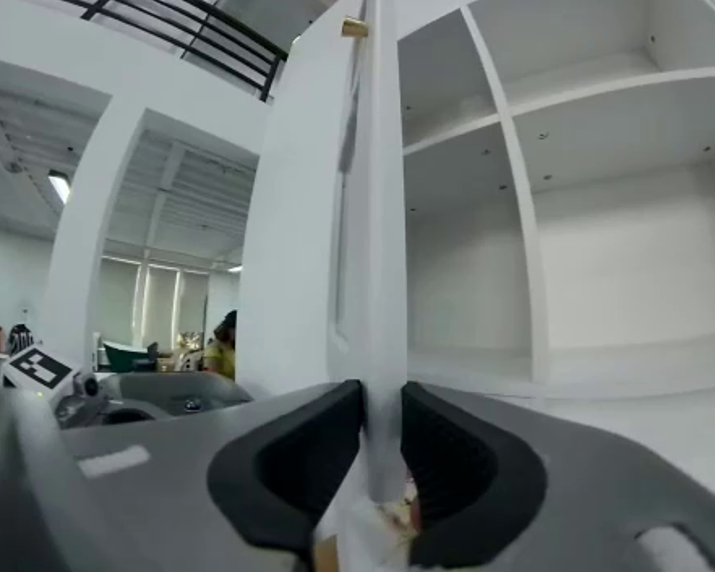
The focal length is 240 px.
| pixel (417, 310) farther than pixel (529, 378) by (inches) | 15 |
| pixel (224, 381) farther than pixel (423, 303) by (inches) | 10 |
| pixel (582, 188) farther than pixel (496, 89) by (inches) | 4 |
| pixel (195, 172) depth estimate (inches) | 71 |
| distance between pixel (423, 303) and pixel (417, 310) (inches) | 1 |
